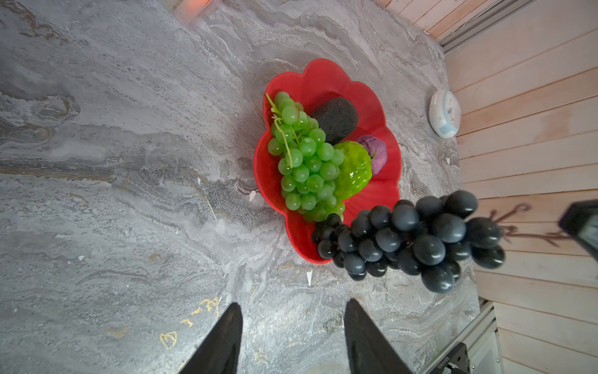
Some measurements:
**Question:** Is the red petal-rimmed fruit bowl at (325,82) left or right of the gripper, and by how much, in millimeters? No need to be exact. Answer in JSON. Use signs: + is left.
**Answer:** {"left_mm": -42}

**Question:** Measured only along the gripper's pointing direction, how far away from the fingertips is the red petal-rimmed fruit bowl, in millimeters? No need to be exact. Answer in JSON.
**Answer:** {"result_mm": 249}

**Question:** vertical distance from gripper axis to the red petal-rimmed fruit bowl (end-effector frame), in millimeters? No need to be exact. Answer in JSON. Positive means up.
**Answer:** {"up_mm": 83}

